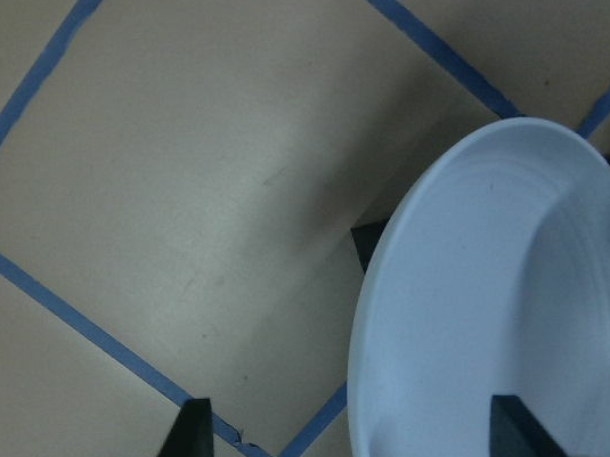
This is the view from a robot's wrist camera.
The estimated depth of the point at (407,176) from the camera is 27.5 centimetres.
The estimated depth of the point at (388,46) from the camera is 26.4 centimetres.
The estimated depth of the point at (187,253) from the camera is 28.5 centimetres.
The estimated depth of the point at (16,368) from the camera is 29.8 centimetres.
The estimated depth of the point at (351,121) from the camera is 27.1 centimetres.
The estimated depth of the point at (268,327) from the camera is 29.1 centimetres.
